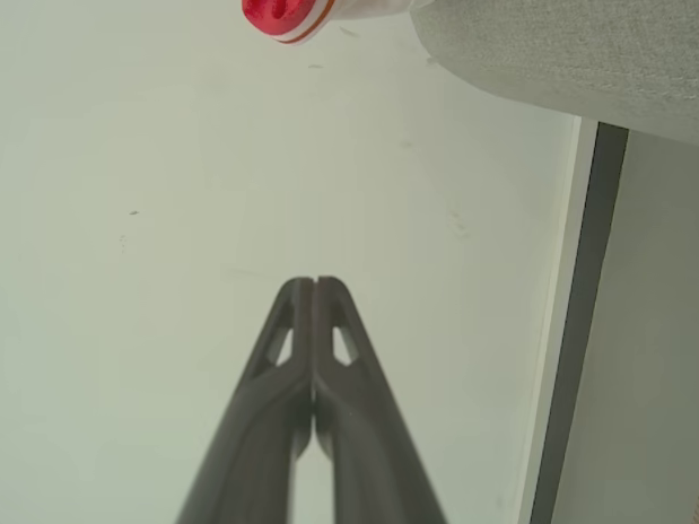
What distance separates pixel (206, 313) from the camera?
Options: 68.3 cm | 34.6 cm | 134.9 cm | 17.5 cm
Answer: 68.3 cm
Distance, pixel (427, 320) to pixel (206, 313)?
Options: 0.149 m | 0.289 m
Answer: 0.289 m
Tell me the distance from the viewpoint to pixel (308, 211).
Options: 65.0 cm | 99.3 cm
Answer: 65.0 cm
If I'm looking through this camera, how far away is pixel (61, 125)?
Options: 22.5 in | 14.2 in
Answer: 22.5 in
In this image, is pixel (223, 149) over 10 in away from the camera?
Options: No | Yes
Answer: Yes
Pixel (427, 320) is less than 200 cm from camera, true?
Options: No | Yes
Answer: Yes
